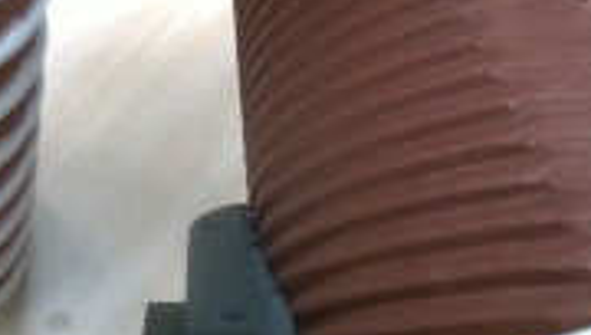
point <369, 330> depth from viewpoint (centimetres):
7.6
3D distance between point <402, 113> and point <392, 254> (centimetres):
1.6
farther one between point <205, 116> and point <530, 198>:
point <205, 116>
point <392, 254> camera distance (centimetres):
7.8
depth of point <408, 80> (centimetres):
8.4
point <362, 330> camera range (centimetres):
7.6
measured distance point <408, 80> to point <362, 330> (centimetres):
2.9
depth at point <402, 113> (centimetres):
8.3
